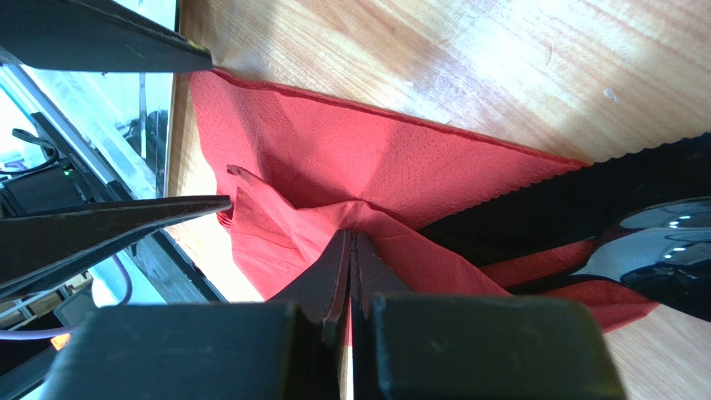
Which one is more in the foreground, the spot at <110, 45> or the spot at <98, 228>?
Answer:
the spot at <98, 228>
Which is the closer of the two, the spot at <348, 87> or the spot at <707, 245>?
Answer:
the spot at <707, 245>
Can you tell how far the spot at <196, 231> is from the camera?
Answer:
around 27.8 cm
I'd like to know the distance between the spot at <371, 223> and the spot at <189, 35>.
Answer:
around 12.2 cm
The spot at <189, 35> vs the spot at <371, 223>: is the first one nearer the camera?
Answer:
no
Roughly how far is the spot at <348, 87> from the spot at <98, 228> in the actual scene?
Answer:
around 8.9 cm
